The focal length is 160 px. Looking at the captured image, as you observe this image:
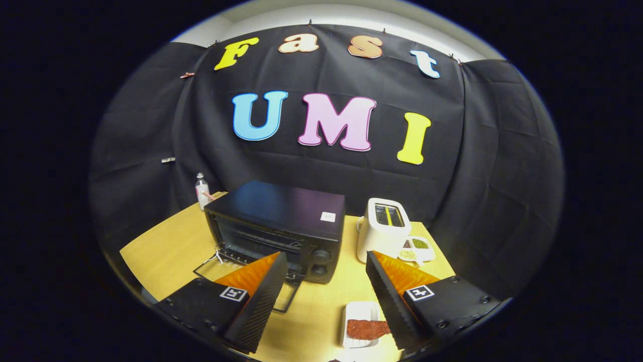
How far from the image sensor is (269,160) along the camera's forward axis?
32.13 inches

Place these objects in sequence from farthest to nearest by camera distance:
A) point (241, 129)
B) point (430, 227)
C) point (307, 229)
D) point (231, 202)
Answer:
1. point (430, 227)
2. point (241, 129)
3. point (231, 202)
4. point (307, 229)

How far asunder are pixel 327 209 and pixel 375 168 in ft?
1.69

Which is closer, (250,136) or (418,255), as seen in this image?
(418,255)

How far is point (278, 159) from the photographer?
81.2cm

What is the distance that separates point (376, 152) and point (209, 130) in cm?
95.2

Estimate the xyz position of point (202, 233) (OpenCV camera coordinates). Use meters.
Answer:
(-0.457, 0.193, 0.454)

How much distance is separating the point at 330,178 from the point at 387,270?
744 mm

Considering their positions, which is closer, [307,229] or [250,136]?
[307,229]

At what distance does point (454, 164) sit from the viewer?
0.77 m

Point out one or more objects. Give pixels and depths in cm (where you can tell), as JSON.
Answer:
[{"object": "meat", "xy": [367, 329]}, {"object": "white tray", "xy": [359, 311]}, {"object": "table", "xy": [165, 252]}, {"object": "oven", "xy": [281, 227], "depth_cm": 29.5}]

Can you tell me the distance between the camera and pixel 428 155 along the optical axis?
2.498 feet

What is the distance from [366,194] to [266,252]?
610 mm

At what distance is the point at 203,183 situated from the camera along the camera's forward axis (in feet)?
1.85

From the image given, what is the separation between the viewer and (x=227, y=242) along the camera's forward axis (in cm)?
38.8

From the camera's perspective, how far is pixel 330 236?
0.947 ft

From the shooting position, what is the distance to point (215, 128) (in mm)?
735

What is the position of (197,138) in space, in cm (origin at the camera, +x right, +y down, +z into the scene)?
(-81.3, -35.4, 74.8)
